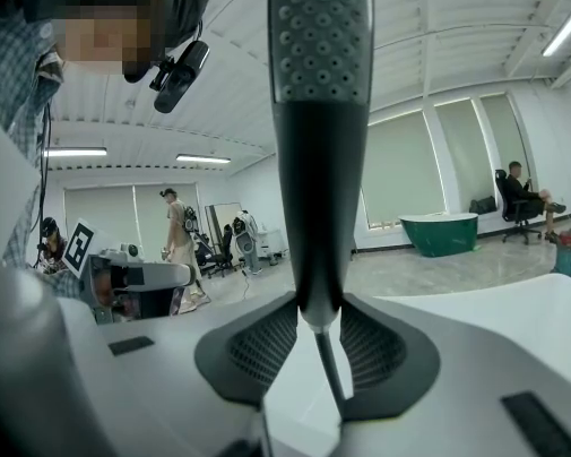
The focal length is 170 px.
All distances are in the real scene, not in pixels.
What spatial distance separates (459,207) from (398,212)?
123.3 centimetres

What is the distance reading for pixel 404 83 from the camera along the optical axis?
6.222ft

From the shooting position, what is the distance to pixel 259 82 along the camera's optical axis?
1940 millimetres

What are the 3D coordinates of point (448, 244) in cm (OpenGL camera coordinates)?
(247.5, -33.2, -193.3)

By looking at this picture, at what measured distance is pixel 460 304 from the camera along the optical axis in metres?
0.543

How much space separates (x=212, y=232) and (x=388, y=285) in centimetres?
468.5

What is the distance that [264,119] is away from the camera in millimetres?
2993

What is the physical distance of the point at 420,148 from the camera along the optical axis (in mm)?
2466

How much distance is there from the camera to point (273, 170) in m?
4.625

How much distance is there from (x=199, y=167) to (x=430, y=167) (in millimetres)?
6135

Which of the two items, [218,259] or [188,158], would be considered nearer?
[188,158]

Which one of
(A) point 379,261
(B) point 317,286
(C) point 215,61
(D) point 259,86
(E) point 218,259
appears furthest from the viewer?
(E) point 218,259

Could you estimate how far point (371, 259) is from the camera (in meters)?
2.997

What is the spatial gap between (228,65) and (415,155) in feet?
11.524

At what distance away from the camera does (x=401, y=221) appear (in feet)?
8.116

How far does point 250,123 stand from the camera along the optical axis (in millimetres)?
3082

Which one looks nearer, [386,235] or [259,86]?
[259,86]

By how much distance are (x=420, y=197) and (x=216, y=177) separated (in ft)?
18.889

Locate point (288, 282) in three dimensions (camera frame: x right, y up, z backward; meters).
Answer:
(0.046, -0.958, -3.035)

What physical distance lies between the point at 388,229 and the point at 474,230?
163.0cm

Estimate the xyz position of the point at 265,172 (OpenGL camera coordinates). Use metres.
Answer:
(-0.616, 1.599, -4.801)

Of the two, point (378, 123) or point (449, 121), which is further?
point (378, 123)

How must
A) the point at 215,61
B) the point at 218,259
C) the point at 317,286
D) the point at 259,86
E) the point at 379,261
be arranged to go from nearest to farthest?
the point at 317,286 → the point at 215,61 → the point at 259,86 → the point at 379,261 → the point at 218,259
